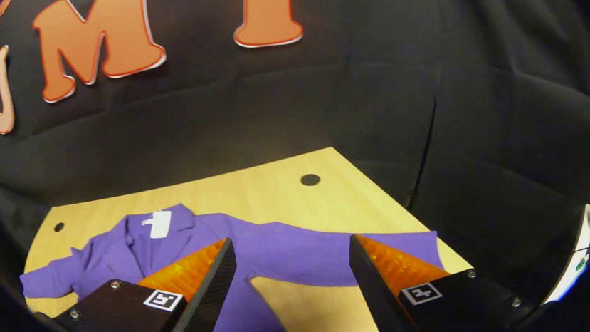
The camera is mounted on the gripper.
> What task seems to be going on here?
The gripper seems to be handling a garment laid out on a table, perhaps to fold it.
> How far does the wooden table seen at (282, 191) lie from the point of view of this shot?
58.3 cm
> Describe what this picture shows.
A purple long-sleeved garment lies spread on a light wooden table in front of a black cloth backdrop with orange letters, with two gripper fingers in the foreground.
> How do the purple shirt seen at (261, 255) and pixel (448, 278) compare, which is closer to the camera?
Pixel (448, 278)
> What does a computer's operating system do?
It manages the computer's hardware and lets other programs run on it.
> Compute the depth of the white tag seen at (158, 224) in camera coordinates.
46.7 cm
